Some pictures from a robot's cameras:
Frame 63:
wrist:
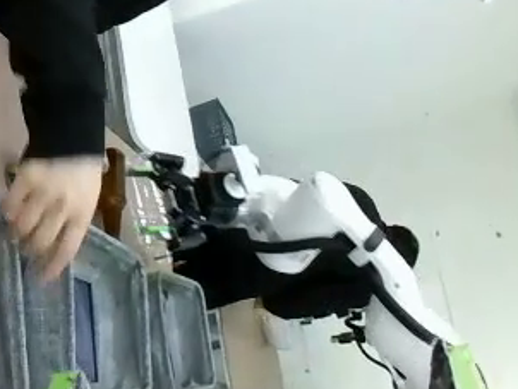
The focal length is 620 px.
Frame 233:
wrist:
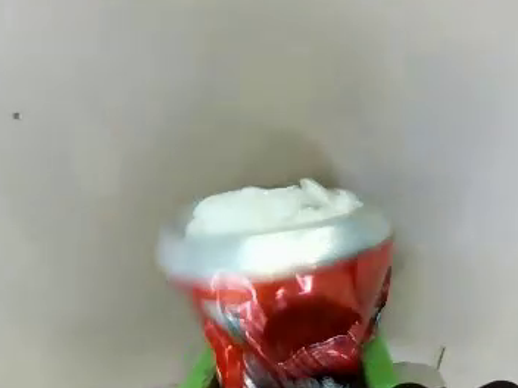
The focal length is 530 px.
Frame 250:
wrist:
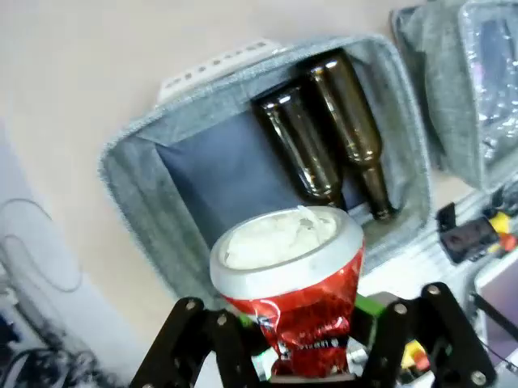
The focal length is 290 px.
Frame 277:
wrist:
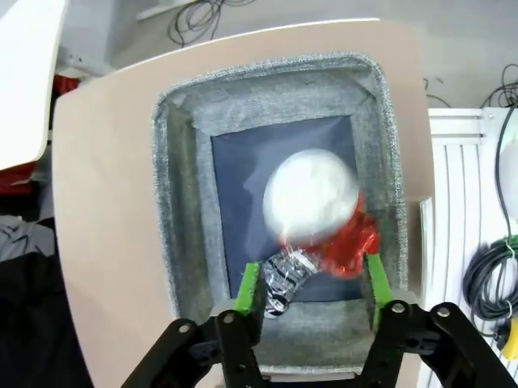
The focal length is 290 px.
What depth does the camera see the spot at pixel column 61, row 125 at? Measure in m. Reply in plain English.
0.43 m.
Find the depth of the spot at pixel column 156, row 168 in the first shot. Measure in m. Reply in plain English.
Its depth is about 0.91 m.
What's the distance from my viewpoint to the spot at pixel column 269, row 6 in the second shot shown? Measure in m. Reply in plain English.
Maybe 0.13 m.
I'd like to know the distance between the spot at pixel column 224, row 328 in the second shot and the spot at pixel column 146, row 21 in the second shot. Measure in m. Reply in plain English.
Best guess: 0.08 m.
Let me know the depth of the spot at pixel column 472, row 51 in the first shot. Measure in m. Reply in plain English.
Close to 3.10 m.
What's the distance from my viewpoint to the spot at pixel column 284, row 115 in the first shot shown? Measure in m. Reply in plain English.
Roughly 3.55 m.
